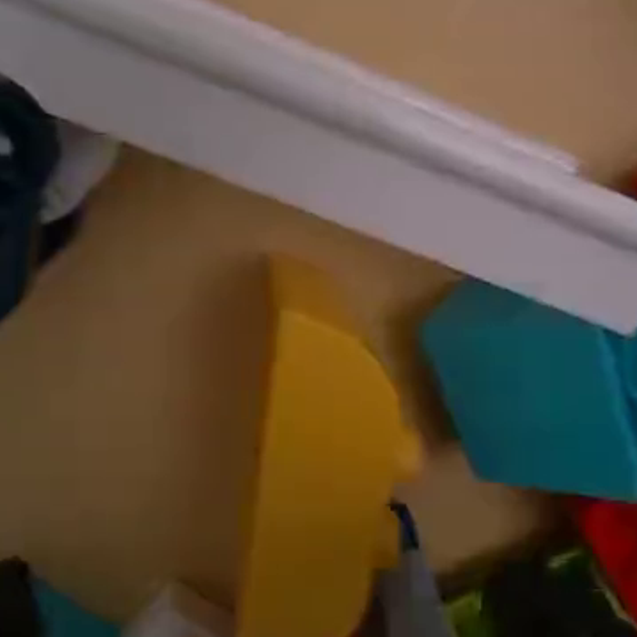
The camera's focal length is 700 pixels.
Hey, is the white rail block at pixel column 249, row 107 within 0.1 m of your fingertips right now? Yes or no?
yes
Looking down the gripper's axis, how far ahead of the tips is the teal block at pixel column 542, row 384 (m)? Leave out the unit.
0.021
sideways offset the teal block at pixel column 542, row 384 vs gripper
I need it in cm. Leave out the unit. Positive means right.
4.2
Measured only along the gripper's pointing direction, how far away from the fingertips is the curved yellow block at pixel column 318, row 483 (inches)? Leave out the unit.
0.5
